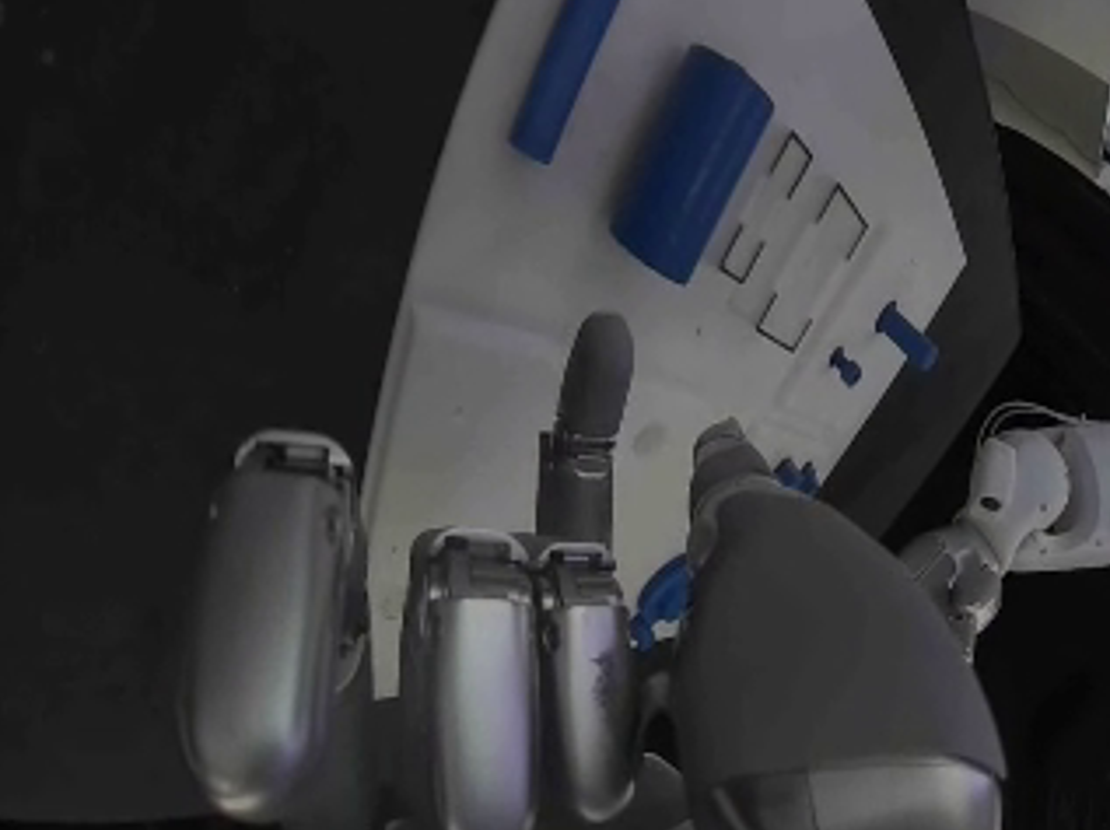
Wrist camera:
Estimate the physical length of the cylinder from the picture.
6 centimeters.
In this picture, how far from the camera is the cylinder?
13 centimeters.
